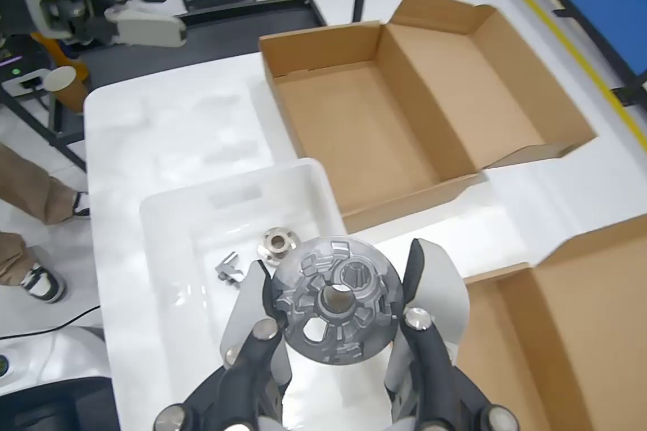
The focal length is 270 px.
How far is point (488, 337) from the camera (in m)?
0.363
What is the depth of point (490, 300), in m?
0.379
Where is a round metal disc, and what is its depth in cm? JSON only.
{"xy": [340, 305], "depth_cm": 10.9}
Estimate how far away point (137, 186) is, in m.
0.371
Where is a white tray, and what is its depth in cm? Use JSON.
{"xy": [166, 266], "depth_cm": 33.0}
